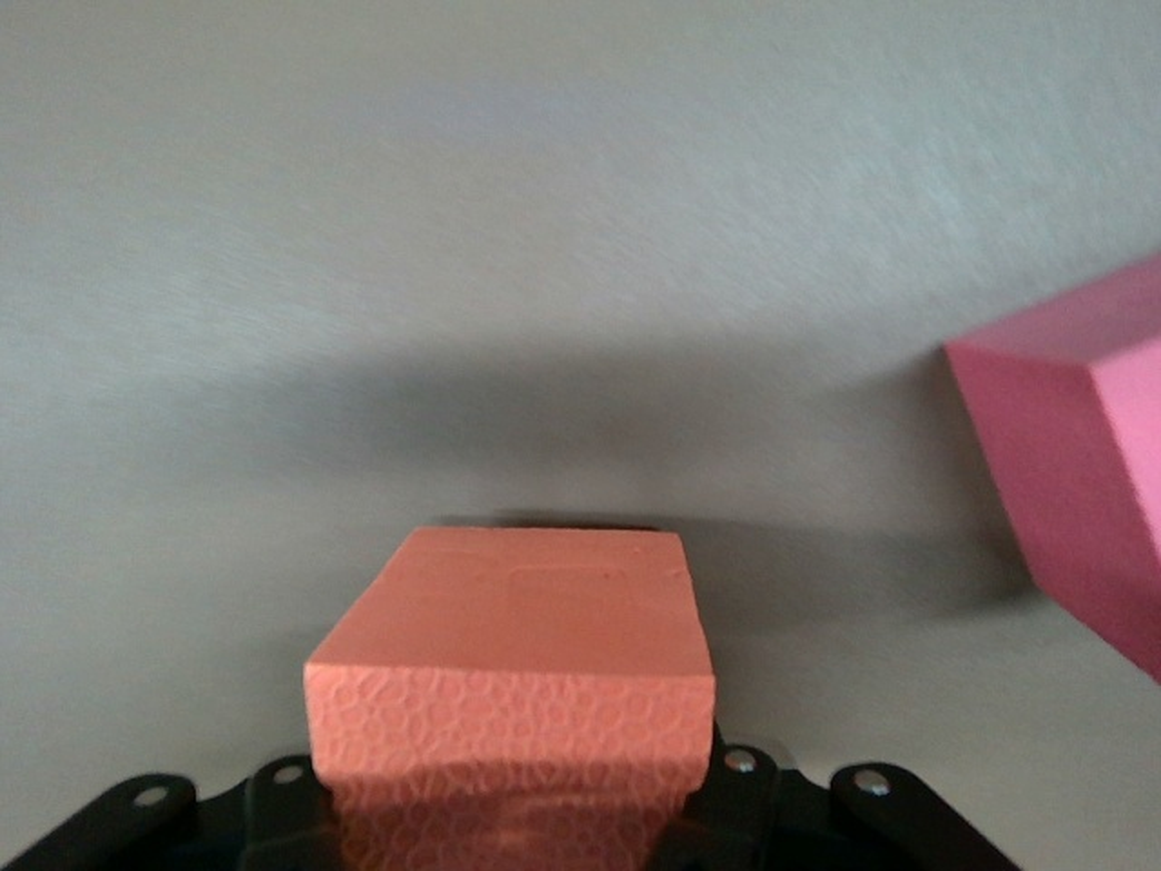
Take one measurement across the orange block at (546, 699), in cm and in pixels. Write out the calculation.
Actual size ~ 5.7 cm
Edge pixels: (307, 699), (713, 699)
Size in the image = 713 - 307 = 406 px
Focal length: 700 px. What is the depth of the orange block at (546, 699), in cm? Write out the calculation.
Depth = focal length * actual size / size in the image = 700 * 5.7 / 406 = 9.8 cm
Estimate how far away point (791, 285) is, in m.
0.15
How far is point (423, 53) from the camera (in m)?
0.15
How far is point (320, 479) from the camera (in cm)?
17.9
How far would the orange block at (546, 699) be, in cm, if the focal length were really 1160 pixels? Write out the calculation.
Depth = focal length * actual size / size in the image = 1160 * 5.7 / 406 = 16.3 cm
